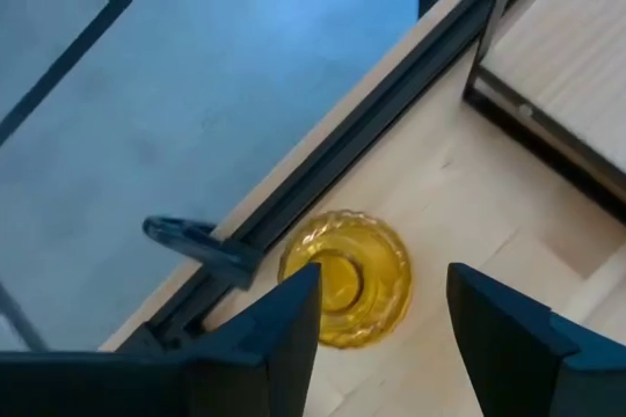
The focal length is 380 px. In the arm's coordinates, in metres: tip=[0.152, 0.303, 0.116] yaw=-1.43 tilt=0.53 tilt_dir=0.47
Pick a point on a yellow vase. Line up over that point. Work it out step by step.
Yellow vase: pixel (347, 241)
Spot straight below the gripper: (393, 275)
Error right in the image: about -0.016 m
Error up in the image: about 0.012 m
Image right, in the arm's axes = (cos(yaw), sin(yaw)) = (cos(-1.43), sin(-1.43)) = (0.140, -0.990)
Image up, in the arm's axes = (-sin(yaw), cos(yaw)) = (0.990, 0.140)
Move = error right * image right + error up * image up = -0.016 * (0.140, -0.990) + 0.012 * (0.990, 0.140) = (0.010, 0.018) m
Goal = tip + move = (0.152, 0.303) + (0.010, 0.018) = (0.162, 0.321) m
Length of the move = sqrt(0.010^2 + 0.018^2) = 0.021 m
Lined up to begin with (within 0.02 m)? 0.021 >= 0.02, so no
